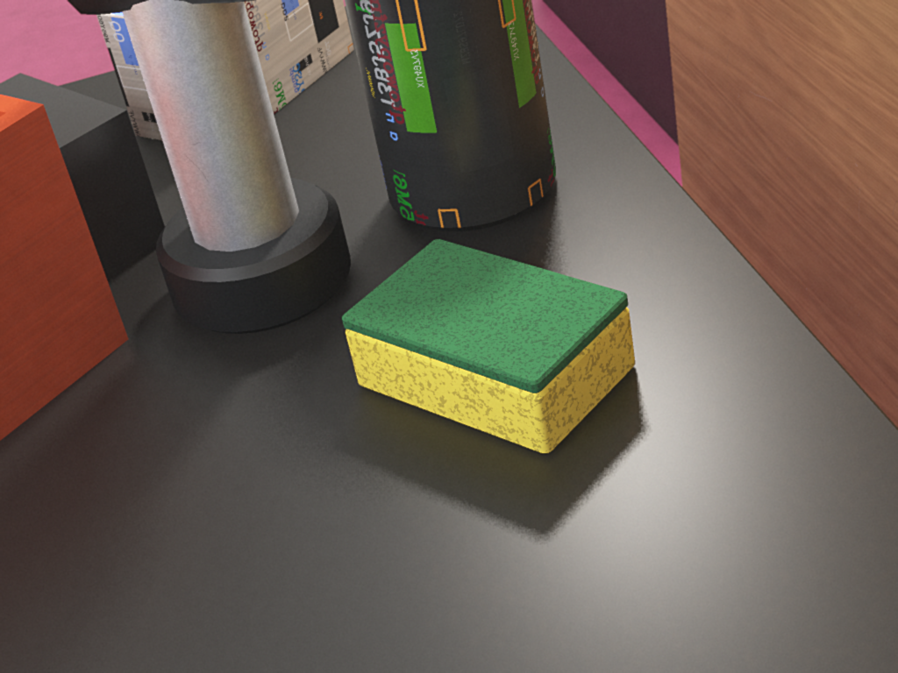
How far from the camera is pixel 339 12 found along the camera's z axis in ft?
2.875

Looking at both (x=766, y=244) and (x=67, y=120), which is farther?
(x=766, y=244)

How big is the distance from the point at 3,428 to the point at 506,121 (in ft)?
0.840

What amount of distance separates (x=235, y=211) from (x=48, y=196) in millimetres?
78

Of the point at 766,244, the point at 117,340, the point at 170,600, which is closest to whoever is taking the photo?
the point at 170,600

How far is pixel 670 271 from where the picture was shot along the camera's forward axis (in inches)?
25.93

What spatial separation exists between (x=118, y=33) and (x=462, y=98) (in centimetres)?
23.7

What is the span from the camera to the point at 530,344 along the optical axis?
57.2 centimetres

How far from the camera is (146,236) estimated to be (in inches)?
29.18

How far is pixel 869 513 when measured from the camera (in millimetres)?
522

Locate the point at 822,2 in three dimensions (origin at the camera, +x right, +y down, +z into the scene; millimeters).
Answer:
(195, -175, 793)

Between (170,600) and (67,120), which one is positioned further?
(67,120)

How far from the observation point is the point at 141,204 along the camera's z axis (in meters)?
0.733

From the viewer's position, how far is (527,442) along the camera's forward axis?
575 millimetres

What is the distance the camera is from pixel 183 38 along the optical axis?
60.6 centimetres

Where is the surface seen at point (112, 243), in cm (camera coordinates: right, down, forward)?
(-16.1, -4.5, 72.8)

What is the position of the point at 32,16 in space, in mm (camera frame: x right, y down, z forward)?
(-773, -595, 2817)

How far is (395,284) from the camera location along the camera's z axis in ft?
2.035

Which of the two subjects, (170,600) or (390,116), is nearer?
(170,600)

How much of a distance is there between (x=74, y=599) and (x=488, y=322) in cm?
18.6

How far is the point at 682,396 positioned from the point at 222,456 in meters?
0.184

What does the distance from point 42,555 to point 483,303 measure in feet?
0.640

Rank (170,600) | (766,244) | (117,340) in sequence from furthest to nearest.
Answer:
(766,244), (117,340), (170,600)
